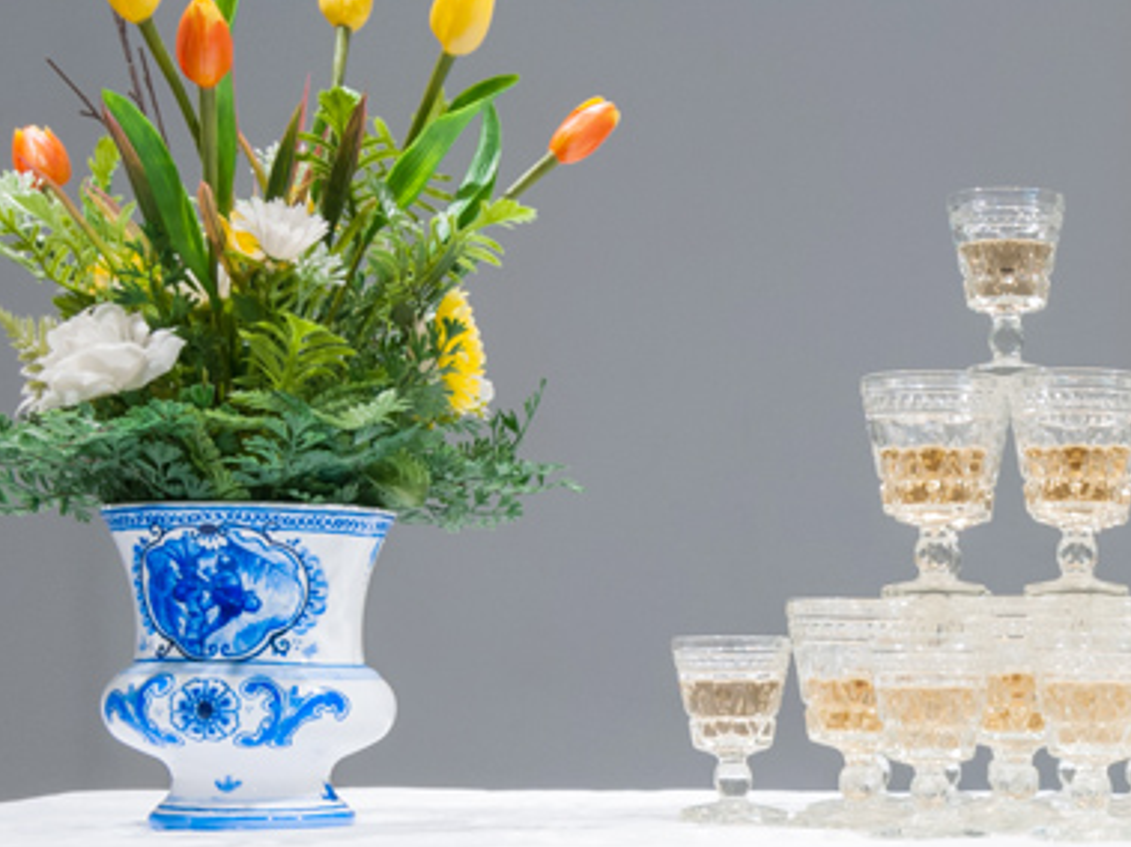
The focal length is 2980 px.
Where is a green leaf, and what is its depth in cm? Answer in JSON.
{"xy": [159, 189], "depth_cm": 171.1}
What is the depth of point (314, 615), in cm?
177.0
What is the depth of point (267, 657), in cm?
175.8
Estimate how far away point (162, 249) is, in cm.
173.1
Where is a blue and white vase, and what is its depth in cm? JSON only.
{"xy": [246, 657], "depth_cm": 175.3}
